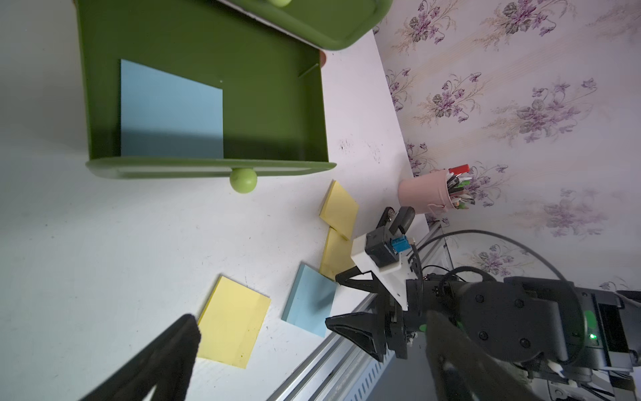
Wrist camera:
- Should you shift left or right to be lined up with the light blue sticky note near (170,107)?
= left
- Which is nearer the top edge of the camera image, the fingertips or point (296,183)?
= Point (296,183).
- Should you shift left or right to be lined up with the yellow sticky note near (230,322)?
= left
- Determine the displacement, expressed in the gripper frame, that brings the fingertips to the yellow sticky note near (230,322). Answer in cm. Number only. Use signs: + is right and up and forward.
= [-10.3, -15.5, 11.3]
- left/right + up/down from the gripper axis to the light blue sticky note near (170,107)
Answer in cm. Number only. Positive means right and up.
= [-12.3, 6.6]
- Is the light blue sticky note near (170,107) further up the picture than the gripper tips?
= Yes.
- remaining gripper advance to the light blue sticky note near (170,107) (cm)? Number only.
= 13.8
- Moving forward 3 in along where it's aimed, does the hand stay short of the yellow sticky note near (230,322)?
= Yes.
